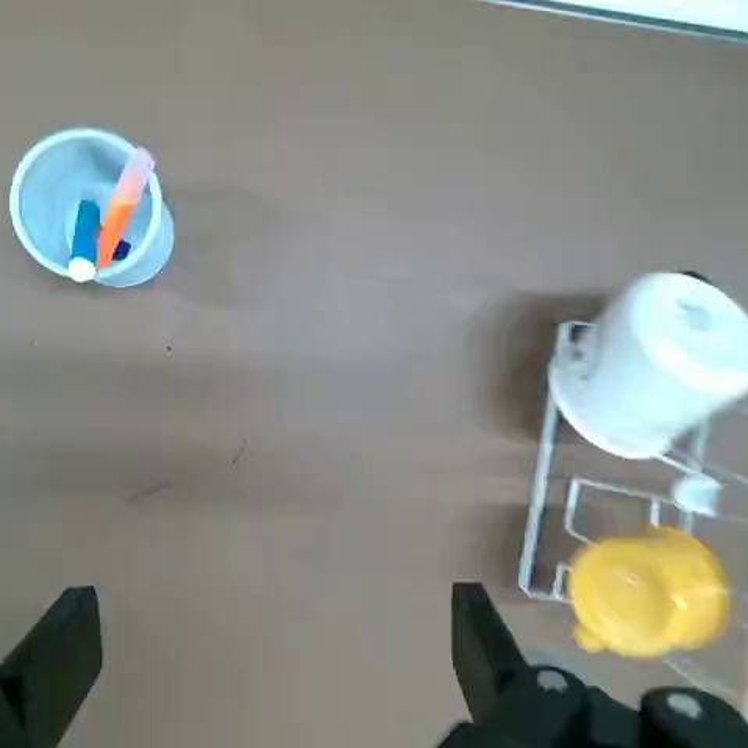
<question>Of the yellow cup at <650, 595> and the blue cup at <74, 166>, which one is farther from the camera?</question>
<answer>the blue cup</answer>
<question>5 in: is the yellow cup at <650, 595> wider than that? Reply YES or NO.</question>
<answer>NO</answer>
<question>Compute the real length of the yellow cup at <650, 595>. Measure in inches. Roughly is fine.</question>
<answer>4 in</answer>
